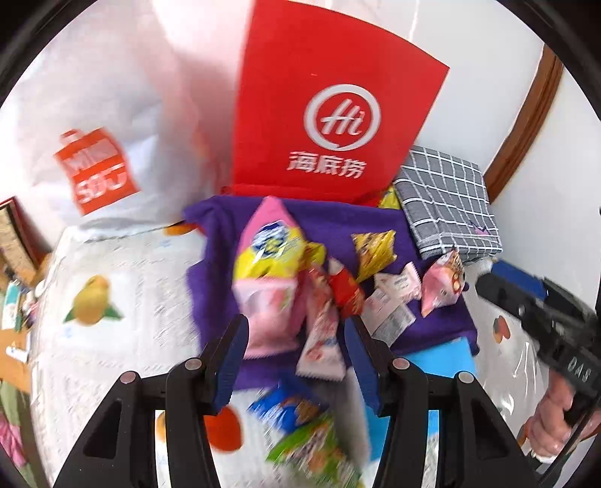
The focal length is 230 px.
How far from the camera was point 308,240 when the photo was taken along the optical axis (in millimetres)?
297

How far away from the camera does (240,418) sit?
0.169 meters

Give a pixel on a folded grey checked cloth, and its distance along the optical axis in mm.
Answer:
[446, 210], 345 mm

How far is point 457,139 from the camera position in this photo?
1.256 ft

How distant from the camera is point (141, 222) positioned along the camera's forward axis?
23.7cm

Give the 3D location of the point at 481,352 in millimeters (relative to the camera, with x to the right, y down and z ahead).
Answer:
(294, 145, 257)

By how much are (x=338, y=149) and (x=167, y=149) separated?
0.186 meters

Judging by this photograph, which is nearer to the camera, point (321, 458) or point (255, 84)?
point (321, 458)

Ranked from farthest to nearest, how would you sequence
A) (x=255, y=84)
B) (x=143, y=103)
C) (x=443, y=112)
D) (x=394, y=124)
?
1. (x=443, y=112)
2. (x=394, y=124)
3. (x=255, y=84)
4. (x=143, y=103)

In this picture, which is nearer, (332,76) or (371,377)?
(371,377)

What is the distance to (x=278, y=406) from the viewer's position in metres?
0.159

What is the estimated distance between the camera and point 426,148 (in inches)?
14.90

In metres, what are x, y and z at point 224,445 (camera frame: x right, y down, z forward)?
(-0.064, 0.164, 0.149)

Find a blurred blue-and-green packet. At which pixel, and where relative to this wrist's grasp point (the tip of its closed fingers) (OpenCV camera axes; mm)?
[304,424], offset (7, 100, 26)

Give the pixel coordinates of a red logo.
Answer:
(93, 168)

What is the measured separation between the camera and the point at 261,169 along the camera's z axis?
0.256 m

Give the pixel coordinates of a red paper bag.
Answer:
(330, 94)

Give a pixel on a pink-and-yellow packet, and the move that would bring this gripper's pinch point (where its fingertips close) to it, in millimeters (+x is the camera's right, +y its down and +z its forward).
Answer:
(269,244), offset (-24, -50, 77)

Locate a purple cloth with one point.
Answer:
(218, 270)

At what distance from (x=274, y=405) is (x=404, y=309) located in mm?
175

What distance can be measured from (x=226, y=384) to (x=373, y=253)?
0.724 feet

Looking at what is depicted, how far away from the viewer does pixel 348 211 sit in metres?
0.312

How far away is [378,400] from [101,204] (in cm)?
28.8
